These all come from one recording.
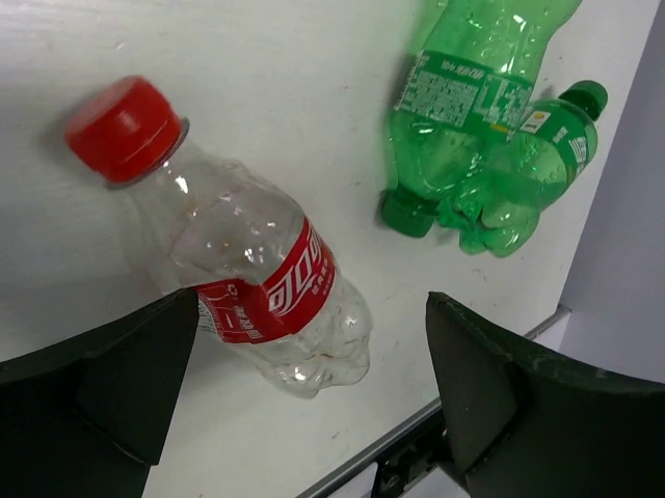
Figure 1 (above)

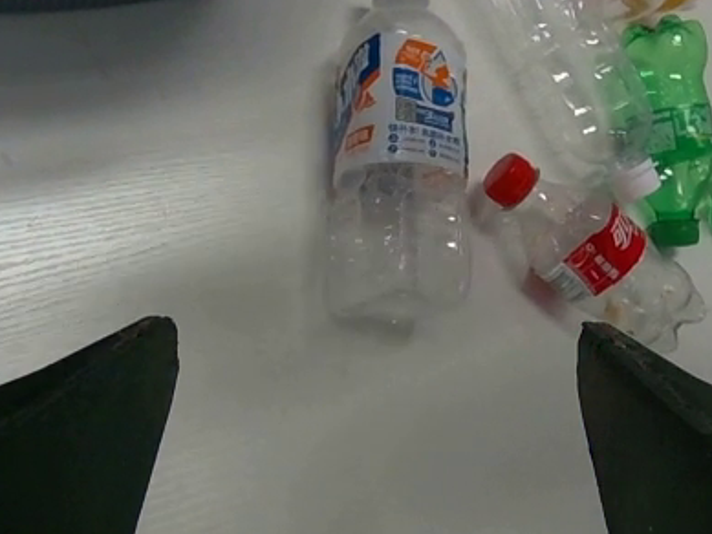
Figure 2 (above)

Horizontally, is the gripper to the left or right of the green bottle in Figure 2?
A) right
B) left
B)
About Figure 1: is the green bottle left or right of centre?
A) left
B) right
B)
